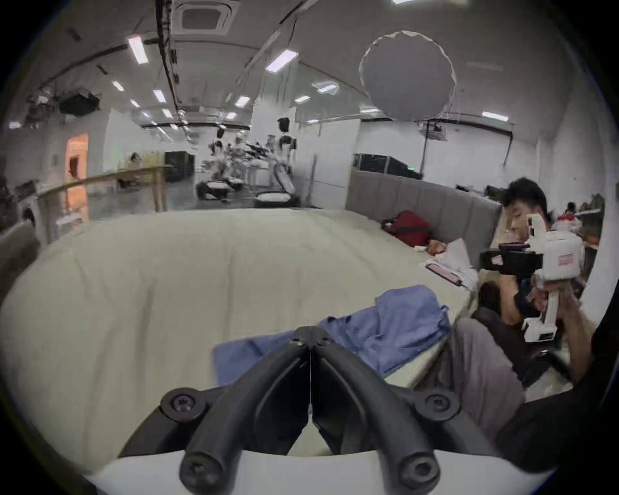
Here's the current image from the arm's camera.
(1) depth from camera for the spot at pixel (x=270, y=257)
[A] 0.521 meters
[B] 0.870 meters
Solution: A
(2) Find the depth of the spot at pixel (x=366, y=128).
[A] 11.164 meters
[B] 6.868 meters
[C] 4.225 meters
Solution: B
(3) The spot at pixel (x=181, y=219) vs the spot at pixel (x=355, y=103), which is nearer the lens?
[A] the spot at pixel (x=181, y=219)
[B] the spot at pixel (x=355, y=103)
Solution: A
